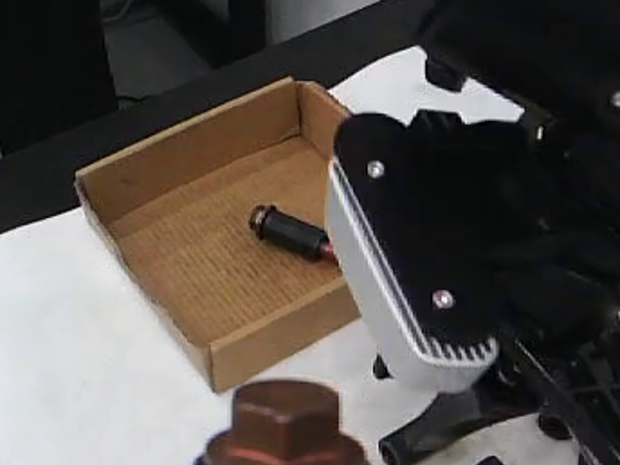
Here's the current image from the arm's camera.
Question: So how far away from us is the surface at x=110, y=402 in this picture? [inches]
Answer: Looks like 17in.

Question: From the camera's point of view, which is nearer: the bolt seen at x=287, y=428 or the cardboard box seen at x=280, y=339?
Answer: The bolt is in front.

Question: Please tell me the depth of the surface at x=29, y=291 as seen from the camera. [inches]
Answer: The camera is 19in from the surface at x=29, y=291.

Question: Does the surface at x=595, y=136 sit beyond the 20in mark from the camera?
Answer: no

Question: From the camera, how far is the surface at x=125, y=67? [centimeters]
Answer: 182cm from the camera.

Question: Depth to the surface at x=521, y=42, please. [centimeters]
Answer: Roughly 24cm from the viewpoint.

